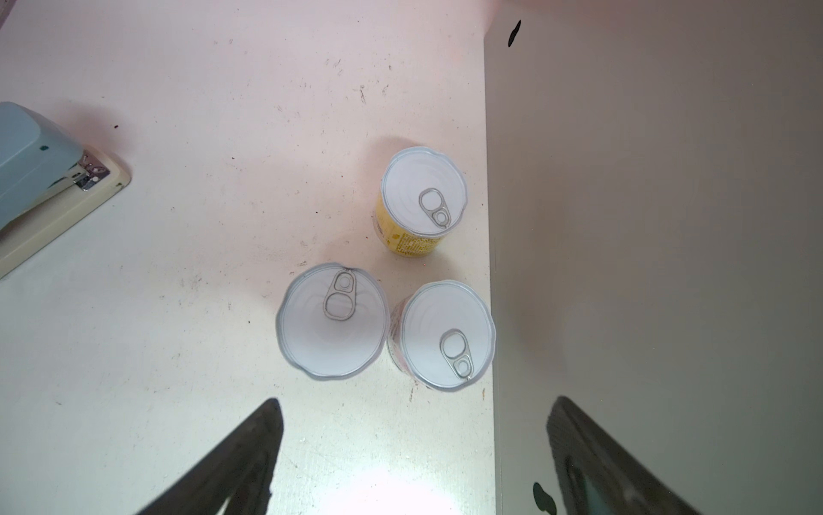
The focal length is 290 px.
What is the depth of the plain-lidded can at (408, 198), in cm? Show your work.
Actual span: about 6.9 cm
Endpoints: (380, 188), (460, 218)
Apparent span = sqrt((460 - 380)^2 + (218 - 188)^2) = 85 px
Depth = focal length * actual span / apparent span = 290 * 6.9 / 85 = 23.5 cm
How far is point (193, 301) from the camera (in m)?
0.231
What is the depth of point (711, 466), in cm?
11.1
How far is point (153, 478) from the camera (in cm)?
19.9
